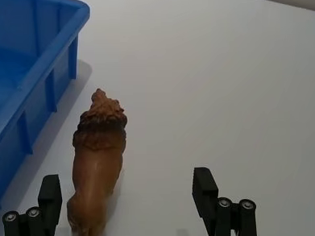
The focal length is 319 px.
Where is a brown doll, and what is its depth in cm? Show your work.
Location: (97, 155)
Endpoints: (73, 170), (120, 174)
Size in pixels = √((120 − 73)² + (174 − 170)²) = 47 px
True size ≈ 2.9 cm
Distance = focal length × true size ÷ size in pixels = 319 × 2.9 ÷ 47 = 19.7 cm
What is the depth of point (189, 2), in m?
0.45
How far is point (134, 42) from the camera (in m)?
0.37
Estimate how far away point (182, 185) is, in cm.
25.0
